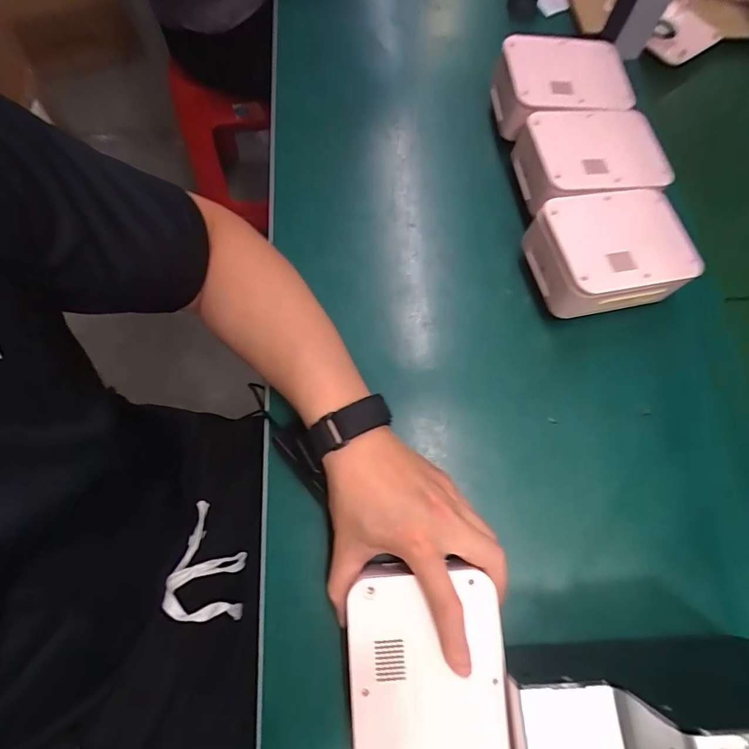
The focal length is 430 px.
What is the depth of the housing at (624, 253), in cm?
39.8
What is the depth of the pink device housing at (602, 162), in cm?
43.1
